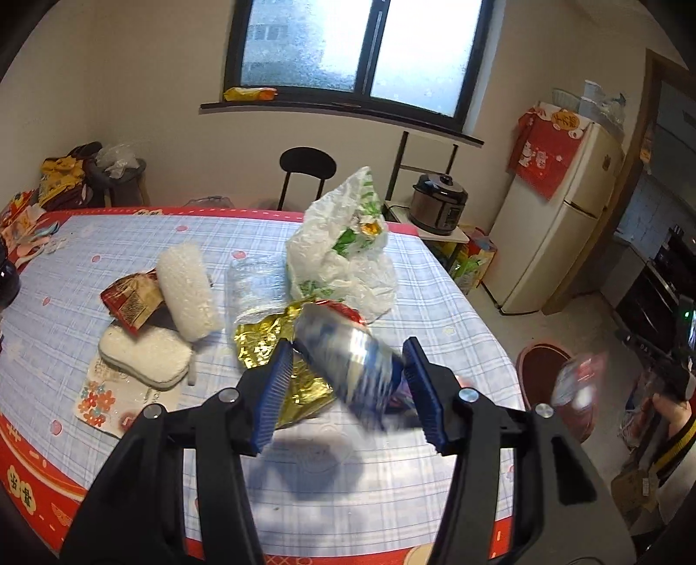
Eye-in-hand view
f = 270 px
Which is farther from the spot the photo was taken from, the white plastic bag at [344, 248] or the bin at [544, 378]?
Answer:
the bin
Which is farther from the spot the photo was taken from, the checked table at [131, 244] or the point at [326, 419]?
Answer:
the checked table at [131, 244]
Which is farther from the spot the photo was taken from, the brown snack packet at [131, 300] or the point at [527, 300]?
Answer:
the point at [527, 300]
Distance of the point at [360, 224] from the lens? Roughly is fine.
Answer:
38 cm
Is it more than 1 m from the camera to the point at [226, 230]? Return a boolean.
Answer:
false
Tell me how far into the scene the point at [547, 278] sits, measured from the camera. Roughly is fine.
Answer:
142 cm
